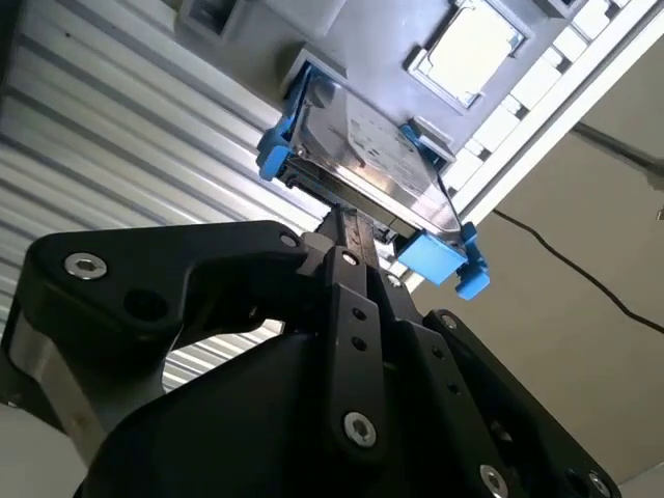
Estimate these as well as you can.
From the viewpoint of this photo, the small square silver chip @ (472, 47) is 27cm away.
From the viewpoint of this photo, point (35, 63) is 29cm away.
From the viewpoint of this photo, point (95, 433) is 6cm away.
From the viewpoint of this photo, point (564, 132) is 32cm away.
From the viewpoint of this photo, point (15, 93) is 30cm away.
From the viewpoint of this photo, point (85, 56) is 29cm away.
